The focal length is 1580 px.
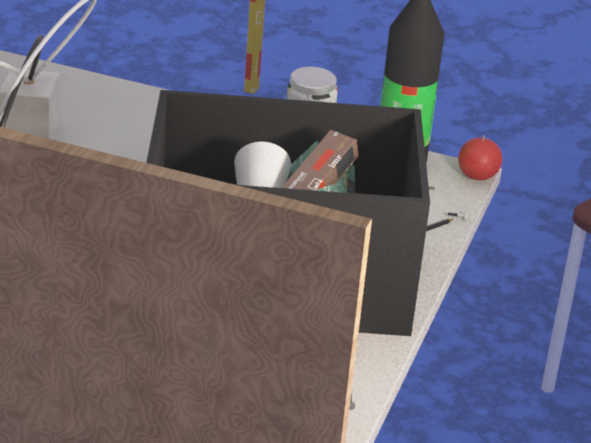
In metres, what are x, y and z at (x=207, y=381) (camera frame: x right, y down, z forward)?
(-0.099, 0.182, 1.797)

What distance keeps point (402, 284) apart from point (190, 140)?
1.325 ft

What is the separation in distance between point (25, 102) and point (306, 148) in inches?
19.14

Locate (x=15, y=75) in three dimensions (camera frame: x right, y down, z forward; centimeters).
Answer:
(-45.3, -23.6, 255.5)

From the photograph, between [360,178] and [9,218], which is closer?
[9,218]

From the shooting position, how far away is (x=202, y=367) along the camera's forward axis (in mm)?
1789

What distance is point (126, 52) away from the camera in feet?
15.436

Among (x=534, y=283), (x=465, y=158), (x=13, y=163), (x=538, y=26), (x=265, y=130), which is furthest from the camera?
(x=538, y=26)

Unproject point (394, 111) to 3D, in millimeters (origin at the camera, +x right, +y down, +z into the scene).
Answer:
(144, -160, 2298)

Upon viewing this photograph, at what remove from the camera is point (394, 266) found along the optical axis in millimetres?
2142

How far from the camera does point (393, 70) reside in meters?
2.505

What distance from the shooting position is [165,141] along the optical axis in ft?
7.650

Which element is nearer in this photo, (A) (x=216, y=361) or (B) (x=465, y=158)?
(A) (x=216, y=361)

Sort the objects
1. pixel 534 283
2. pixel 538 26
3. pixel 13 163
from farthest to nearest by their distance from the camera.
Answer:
pixel 538 26 → pixel 534 283 → pixel 13 163

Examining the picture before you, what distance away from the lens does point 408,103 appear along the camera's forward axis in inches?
99.22

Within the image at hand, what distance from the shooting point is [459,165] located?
2568 millimetres

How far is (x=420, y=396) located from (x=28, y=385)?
1.648 m

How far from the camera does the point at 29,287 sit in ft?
5.961

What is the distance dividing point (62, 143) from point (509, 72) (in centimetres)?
320.9

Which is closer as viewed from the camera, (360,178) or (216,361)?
(216,361)

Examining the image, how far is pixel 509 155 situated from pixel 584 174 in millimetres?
212

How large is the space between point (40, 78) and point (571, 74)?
2.583 meters

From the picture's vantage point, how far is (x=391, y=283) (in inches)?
84.91
